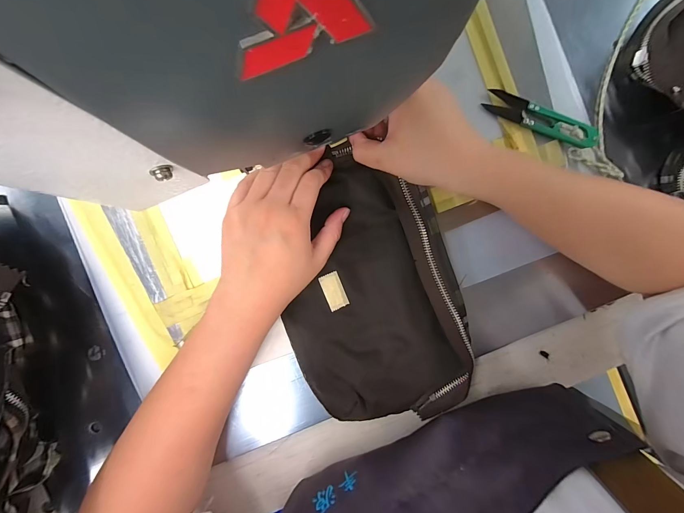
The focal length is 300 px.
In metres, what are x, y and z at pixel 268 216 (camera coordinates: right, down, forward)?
(-0.056, -0.030, 0.224)

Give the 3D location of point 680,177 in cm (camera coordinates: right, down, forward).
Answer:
(30.3, -7.1, 27.2)

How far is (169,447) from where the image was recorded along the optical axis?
8.50 inches

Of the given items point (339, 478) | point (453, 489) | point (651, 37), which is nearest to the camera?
point (453, 489)

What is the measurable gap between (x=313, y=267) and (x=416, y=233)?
9.4 cm

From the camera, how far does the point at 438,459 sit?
0.750 feet

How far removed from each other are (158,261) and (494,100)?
339 millimetres

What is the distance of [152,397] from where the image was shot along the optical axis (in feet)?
0.755

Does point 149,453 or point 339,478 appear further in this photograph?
point 339,478

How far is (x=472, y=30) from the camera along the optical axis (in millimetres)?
274

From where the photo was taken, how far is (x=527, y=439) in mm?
214

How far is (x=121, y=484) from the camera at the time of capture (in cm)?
21.2

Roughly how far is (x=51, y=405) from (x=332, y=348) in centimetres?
27.6

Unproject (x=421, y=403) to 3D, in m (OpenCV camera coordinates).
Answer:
(0.074, 0.137, 0.277)

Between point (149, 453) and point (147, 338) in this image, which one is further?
point (147, 338)

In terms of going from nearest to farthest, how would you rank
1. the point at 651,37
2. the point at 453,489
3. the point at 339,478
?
the point at 453,489
the point at 339,478
the point at 651,37

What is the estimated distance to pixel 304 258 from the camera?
237 mm

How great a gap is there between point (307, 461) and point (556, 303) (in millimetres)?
316

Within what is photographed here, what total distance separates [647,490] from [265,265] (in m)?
0.268

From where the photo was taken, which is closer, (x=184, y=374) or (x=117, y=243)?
(x=184, y=374)

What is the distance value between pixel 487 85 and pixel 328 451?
1.245ft

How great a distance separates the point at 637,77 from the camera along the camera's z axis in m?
0.274

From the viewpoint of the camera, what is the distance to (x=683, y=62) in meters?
0.265
